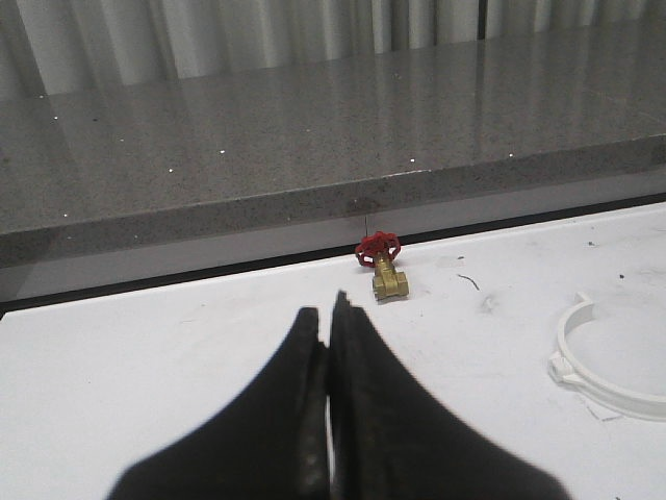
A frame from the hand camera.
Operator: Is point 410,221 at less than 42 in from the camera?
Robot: Yep
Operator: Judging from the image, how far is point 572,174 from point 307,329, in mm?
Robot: Approx. 579 mm
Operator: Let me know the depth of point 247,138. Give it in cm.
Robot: Approx. 73 cm
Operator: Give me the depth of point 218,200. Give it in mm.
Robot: Approx. 563 mm
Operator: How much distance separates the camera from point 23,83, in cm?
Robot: Approx. 109 cm
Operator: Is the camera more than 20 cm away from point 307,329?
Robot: Nope
